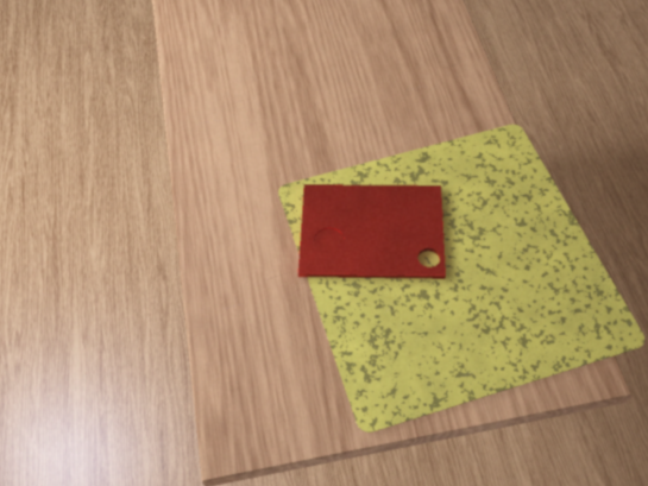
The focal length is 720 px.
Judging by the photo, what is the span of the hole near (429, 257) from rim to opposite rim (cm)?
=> 3.1
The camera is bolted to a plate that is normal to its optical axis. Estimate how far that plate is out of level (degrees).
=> 33
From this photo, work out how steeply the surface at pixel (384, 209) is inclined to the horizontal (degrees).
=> 0
